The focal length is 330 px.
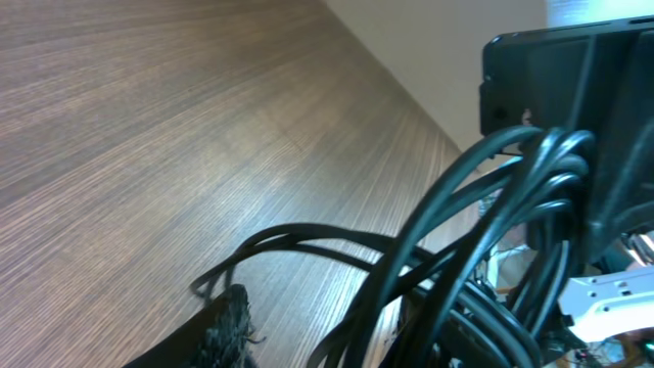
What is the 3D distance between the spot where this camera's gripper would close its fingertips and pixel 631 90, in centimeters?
11.0

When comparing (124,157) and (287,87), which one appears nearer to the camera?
(124,157)

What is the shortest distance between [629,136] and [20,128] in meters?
0.409

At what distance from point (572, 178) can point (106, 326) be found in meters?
0.317

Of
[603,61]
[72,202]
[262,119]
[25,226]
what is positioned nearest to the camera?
[603,61]

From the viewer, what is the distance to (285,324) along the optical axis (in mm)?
353

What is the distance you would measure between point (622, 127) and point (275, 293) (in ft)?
1.092

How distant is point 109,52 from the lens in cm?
38.2

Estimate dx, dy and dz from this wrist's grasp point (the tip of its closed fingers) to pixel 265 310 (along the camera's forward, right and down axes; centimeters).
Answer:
(25.2, -6.5, 9.8)

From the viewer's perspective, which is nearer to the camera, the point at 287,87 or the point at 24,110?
the point at 24,110

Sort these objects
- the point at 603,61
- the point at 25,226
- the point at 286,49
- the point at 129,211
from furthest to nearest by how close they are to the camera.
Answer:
the point at 286,49, the point at 129,211, the point at 25,226, the point at 603,61

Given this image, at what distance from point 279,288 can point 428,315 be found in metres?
0.318

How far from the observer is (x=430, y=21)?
2.486ft

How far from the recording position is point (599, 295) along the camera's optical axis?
370mm

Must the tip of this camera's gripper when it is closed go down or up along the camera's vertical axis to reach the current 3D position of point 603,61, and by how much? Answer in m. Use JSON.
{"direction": "up", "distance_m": 0.076}

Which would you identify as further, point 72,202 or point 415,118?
point 415,118

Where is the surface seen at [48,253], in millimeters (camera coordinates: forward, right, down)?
(260, -222, 54)

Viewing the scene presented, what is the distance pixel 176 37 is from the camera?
1.504 feet

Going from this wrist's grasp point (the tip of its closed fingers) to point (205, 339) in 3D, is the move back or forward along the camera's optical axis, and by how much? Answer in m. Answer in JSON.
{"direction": "back", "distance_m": 0.032}

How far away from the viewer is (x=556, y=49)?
0.119 metres

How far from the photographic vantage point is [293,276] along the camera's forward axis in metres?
0.389

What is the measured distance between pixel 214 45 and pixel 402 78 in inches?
20.24

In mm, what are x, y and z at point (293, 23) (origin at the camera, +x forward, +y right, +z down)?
(680, -70, -334)

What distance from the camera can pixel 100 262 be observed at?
0.279 m

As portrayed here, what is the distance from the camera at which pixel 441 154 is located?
812mm

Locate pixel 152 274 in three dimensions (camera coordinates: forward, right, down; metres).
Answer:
(0.298, -0.158, 0.081)

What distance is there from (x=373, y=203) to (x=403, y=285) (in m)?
0.470
